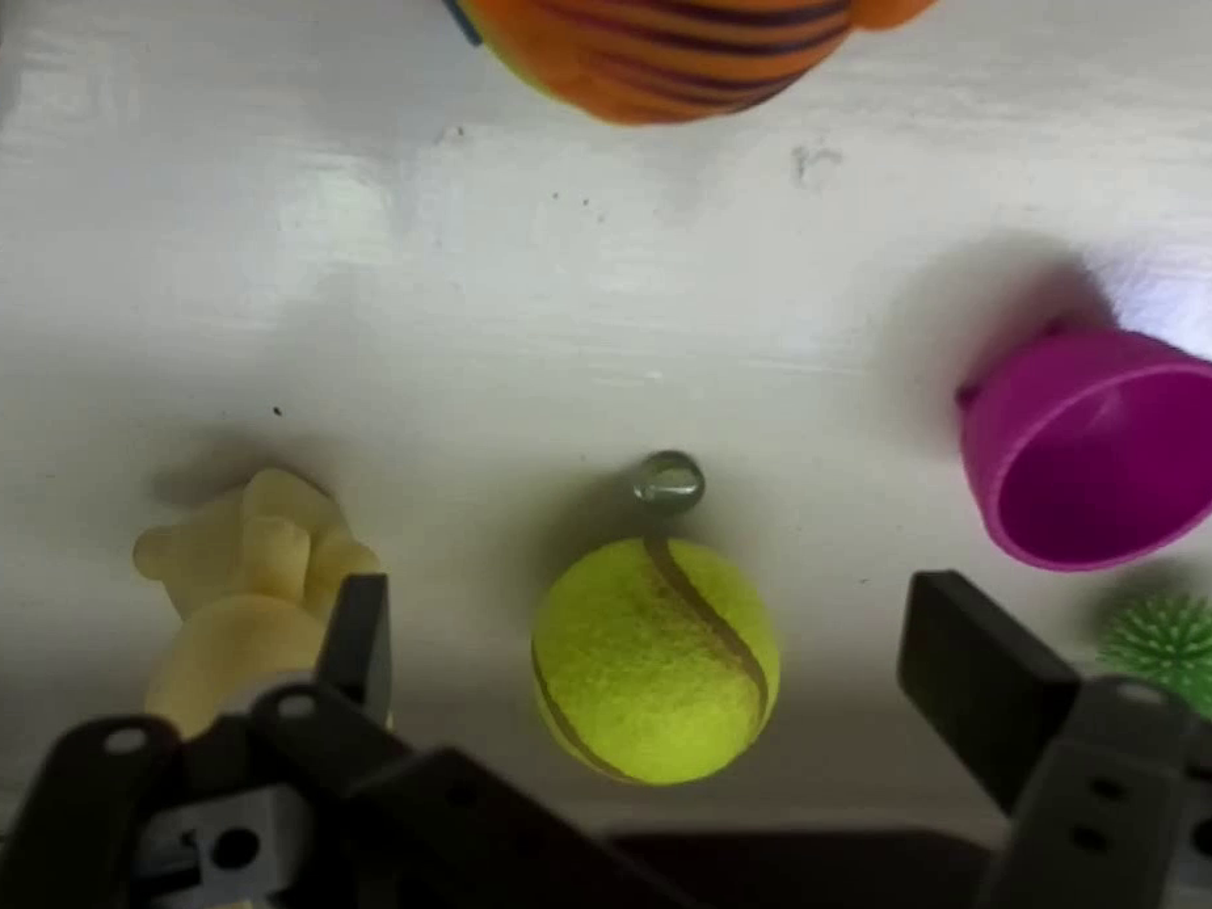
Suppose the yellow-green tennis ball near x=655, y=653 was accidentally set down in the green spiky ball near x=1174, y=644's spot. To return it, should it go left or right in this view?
left

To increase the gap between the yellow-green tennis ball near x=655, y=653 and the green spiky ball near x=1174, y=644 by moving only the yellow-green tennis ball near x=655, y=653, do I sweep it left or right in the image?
left

